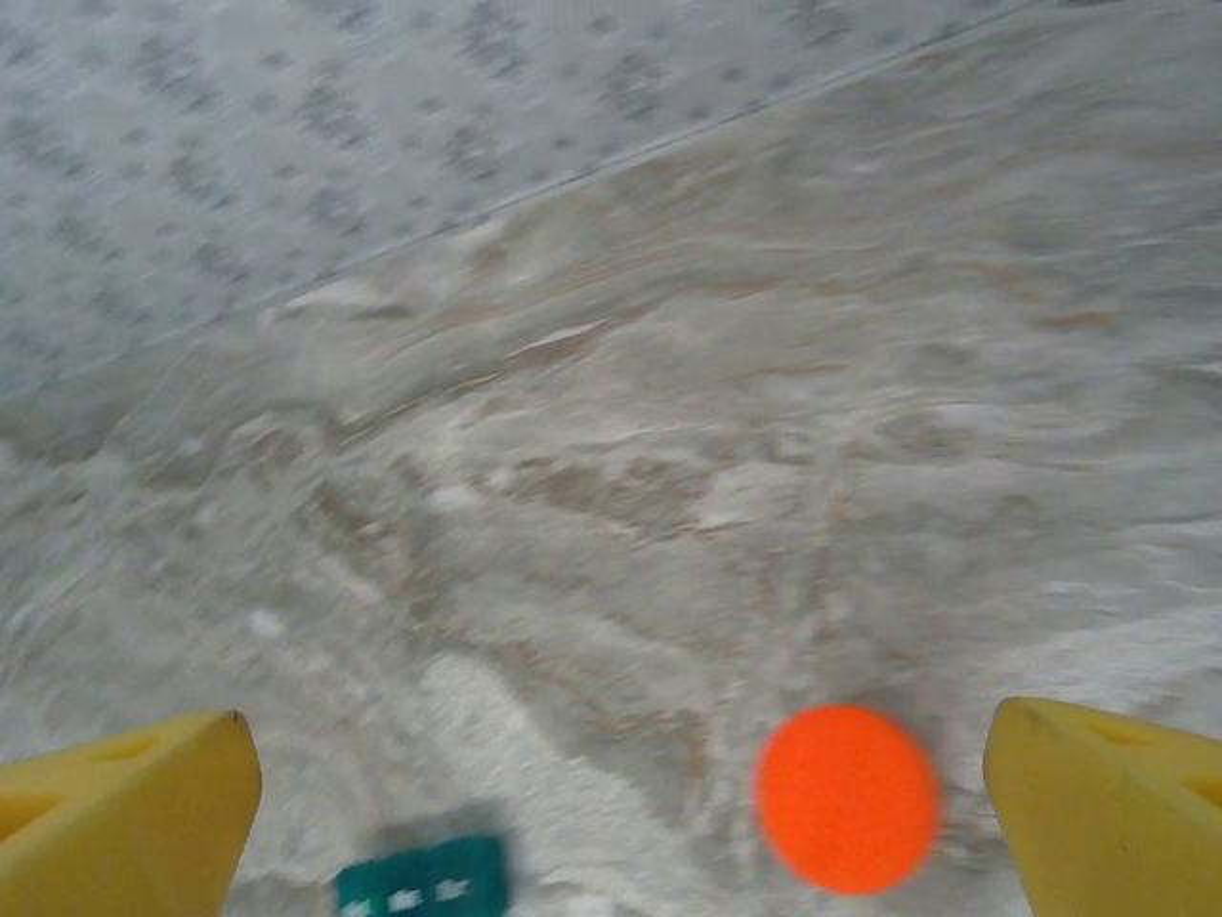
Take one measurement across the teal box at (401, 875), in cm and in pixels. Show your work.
Real span ≈ 8.4 cm
Edges: (337, 875), (506, 875)
Span in pixels = 506 - 337 = 169 px
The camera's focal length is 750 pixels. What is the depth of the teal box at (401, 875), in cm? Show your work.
Distance from the camera = focal length · real span / span in pixels = 750 · 8.4 / 169 = 37.3 cm
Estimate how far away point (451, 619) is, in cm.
41.8
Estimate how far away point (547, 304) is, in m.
0.467
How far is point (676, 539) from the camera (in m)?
0.378
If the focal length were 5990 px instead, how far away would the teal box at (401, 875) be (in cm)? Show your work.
Distance from the camera = focal length · real span / span in pixels = 5990 · 8.4 / 169 = 297.7 cm
